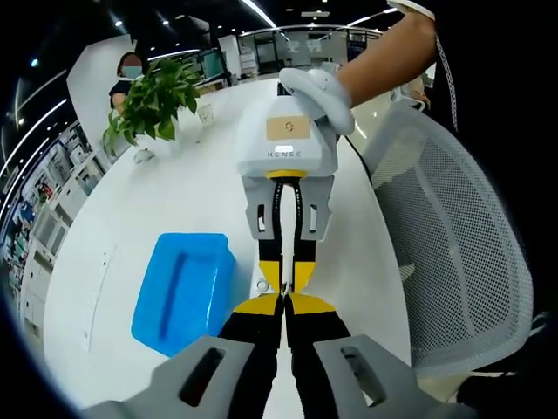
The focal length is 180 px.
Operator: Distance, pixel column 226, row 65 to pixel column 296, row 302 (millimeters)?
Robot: 1961 mm
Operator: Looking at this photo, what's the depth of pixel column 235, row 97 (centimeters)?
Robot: 96.9 cm
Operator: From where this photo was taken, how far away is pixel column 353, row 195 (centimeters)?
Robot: 31.0 cm
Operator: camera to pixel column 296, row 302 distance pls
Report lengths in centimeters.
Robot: 9.8 cm
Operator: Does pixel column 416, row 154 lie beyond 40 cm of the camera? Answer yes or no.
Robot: No
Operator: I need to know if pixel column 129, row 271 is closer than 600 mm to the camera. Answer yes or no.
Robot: Yes
